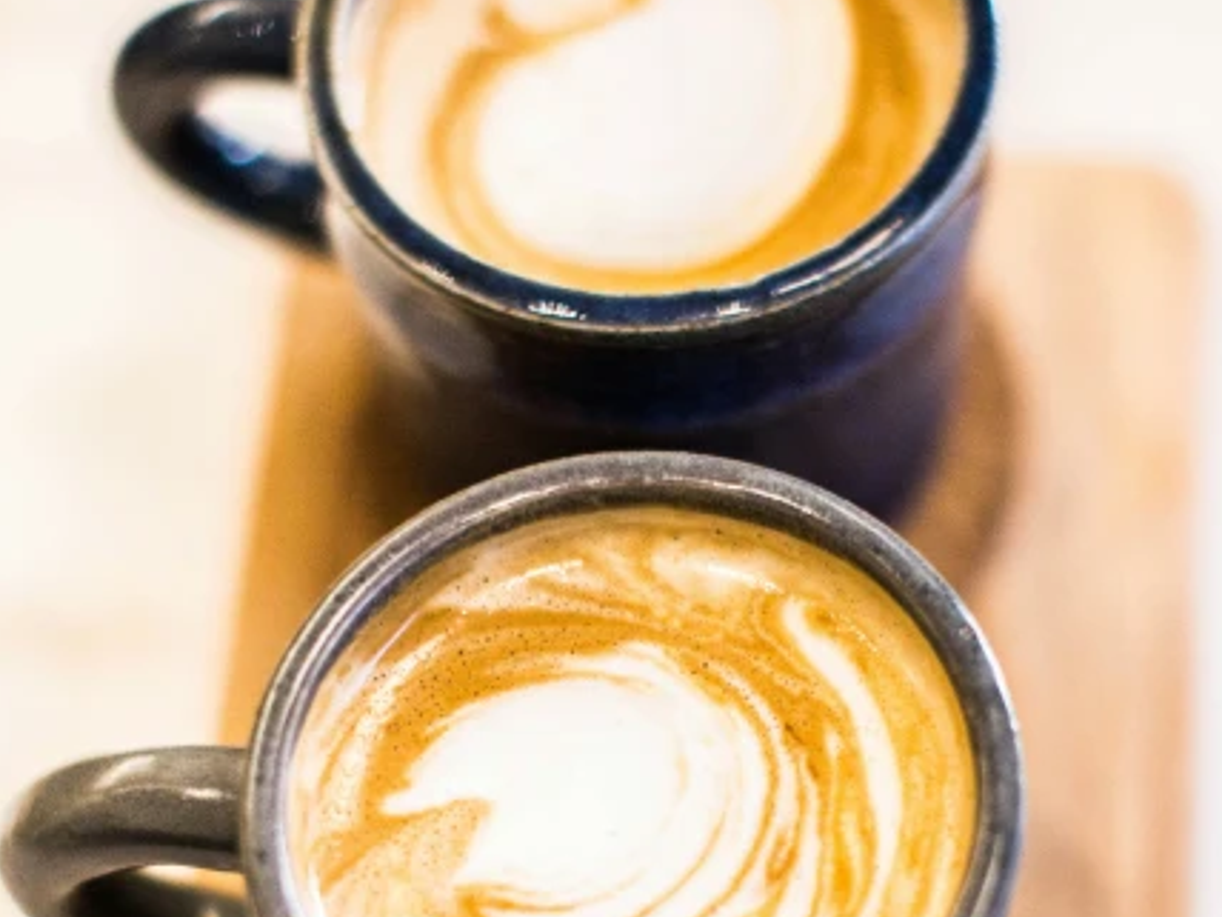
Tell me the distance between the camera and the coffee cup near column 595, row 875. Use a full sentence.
Looking through the camera, the coffee cup near column 595, row 875 is about 16.2 inches away.
